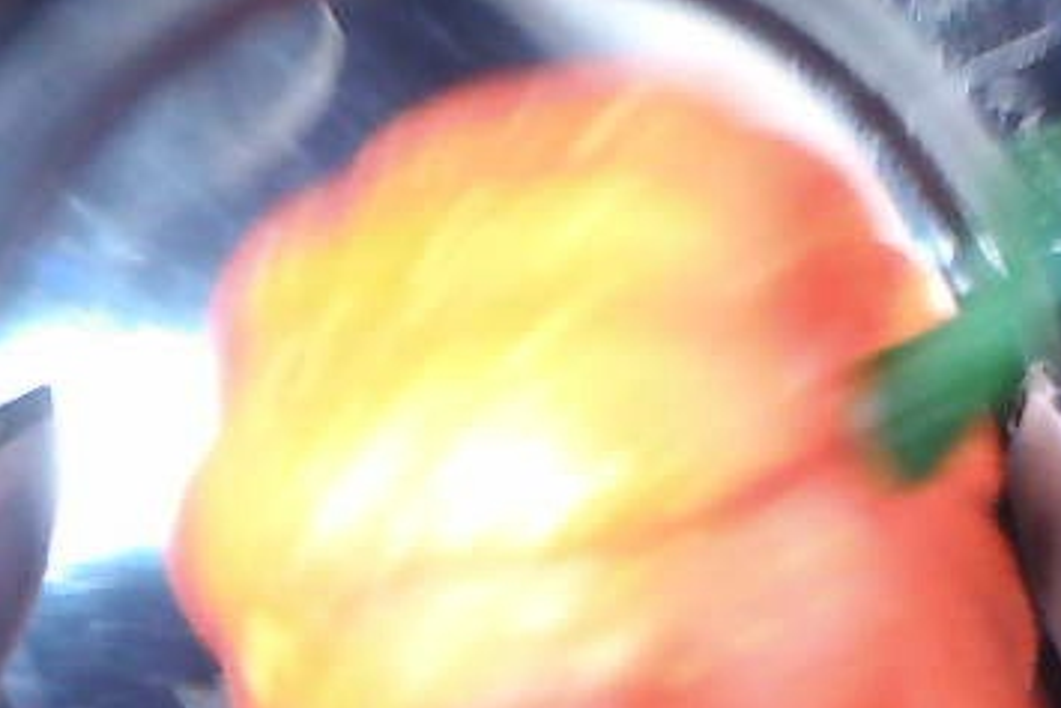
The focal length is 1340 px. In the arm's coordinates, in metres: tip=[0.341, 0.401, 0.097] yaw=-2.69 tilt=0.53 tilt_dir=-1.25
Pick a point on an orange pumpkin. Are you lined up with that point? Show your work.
Orange pumpkin: at (536, 500)
Where the gripper would land: (542, 420)
Error right in the picture ≈ -0.004 m
Error up in the picture ≈ -0.004 m
Picture right, in the arm's axes = (cos(yaw), sin(yaw)) = (cos(-2.69), sin(-2.69)) = (-0.900, -0.436)
Picture up, in the arm's axes = (-sin(yaw), cos(yaw)) = (0.436, -0.900)
Move = error right * picture right + error up * picture up = -0.004 * (-0.900, -0.436) + (-0.004) * (0.436, -0.900) = (0.002, 0.005) m
New position = tip + move = (0.341, 0.401) + (0.002, 0.005) = (0.343, 0.406) m
Distance to move = sqrt(0.002^2 + 0.005^2) = 0.005 m
Lined up (within 0.02 m)? 0.005 < 0.02, so yes
